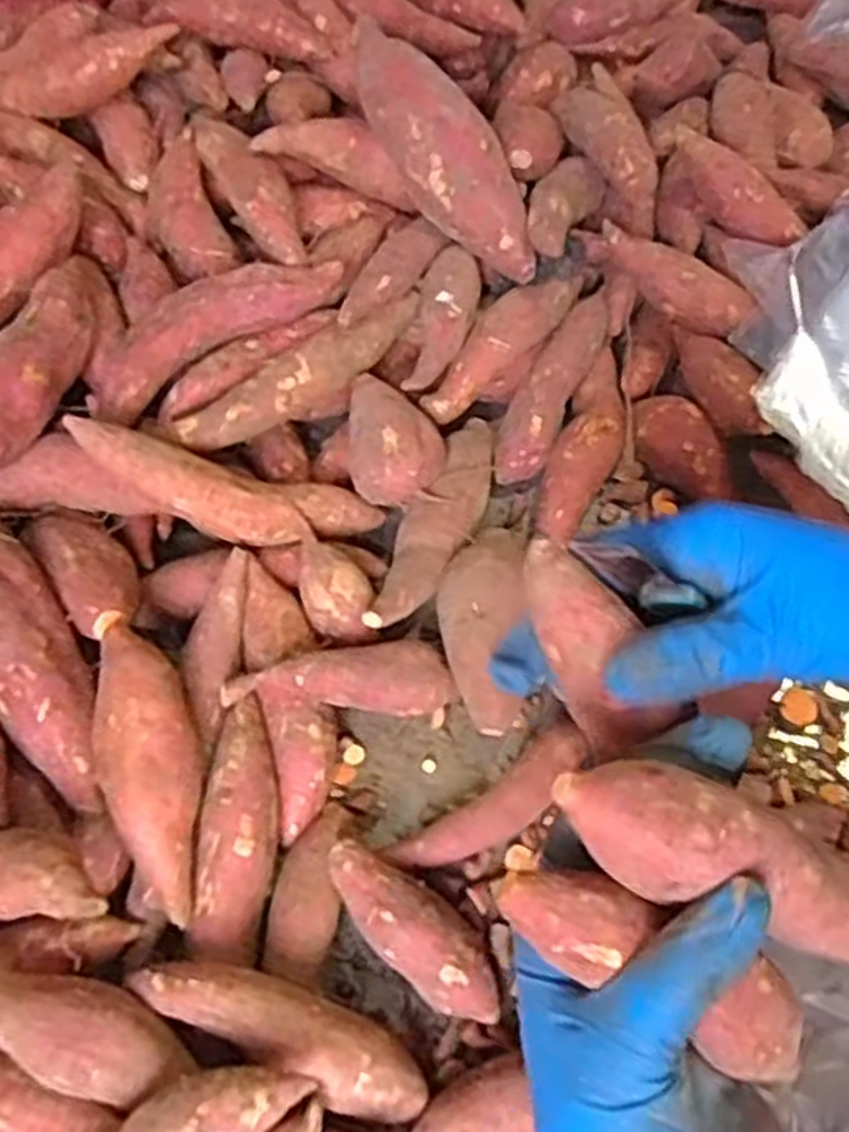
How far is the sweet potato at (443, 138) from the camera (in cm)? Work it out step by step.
Endpoints: (365, 21), (524, 282)
Actual span ≈ 18.5 cm
Span in pixels = √((524 − 365)² + (282 − 21)²) = 306 px
Focal length ≈ 970 px
Depth = focal length × actual span / span in pixels = 970 × 18.5 / 306 = 58.6 cm
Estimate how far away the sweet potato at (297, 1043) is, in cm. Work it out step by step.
Endpoints: (154, 964), (421, 1113)
Actual span ≈ 13.2 cm
Span in pixels = √((421 − 154)² + (1113 − 964)²) = 306 px
Depth = focal length × actual span / span in pixels = 970 × 13.2 / 306 = 41.8 cm
